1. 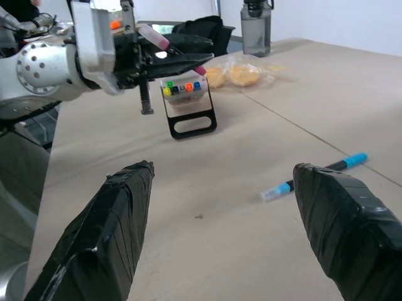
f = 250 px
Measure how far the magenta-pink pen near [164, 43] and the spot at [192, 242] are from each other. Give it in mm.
~205 millimeters
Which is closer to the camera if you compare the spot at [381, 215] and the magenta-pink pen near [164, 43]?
the spot at [381, 215]
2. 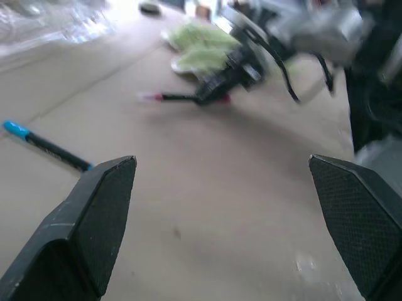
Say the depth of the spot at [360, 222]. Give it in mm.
~69 millimeters
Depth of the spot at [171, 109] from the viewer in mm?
~324 millimeters
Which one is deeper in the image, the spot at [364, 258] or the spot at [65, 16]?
the spot at [65, 16]
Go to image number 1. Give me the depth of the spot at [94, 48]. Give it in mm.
~217 millimeters
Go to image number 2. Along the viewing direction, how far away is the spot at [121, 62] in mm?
~378 millimeters
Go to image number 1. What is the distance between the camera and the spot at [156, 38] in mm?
~255 millimeters
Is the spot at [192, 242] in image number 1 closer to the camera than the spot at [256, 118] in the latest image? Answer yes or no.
yes
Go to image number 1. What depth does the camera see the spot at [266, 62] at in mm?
~639 millimeters
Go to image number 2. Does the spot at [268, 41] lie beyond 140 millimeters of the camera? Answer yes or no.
yes
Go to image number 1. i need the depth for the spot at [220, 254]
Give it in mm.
~220 millimeters
